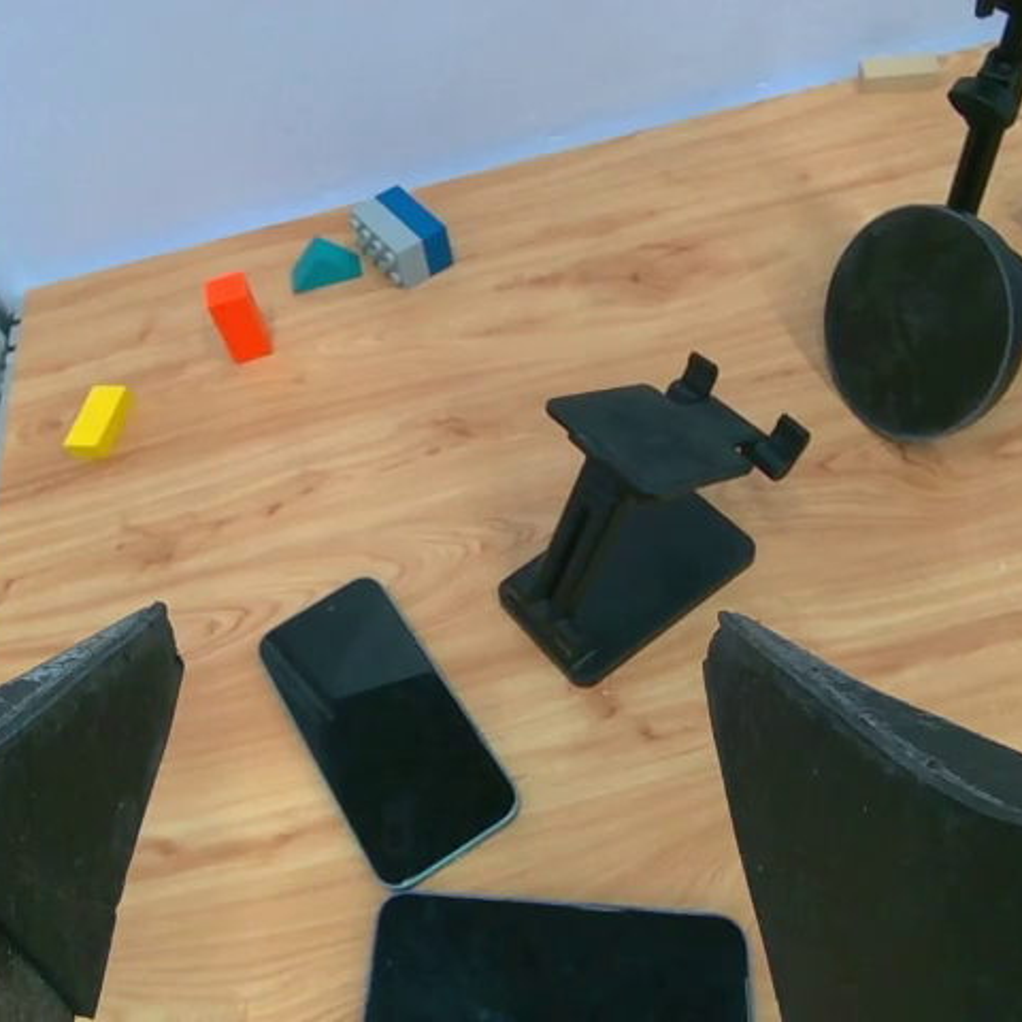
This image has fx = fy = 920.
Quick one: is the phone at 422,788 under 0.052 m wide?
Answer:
Nope.
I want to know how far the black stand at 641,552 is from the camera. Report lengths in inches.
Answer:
18.1 in.
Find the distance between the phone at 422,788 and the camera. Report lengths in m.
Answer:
0.408 m.
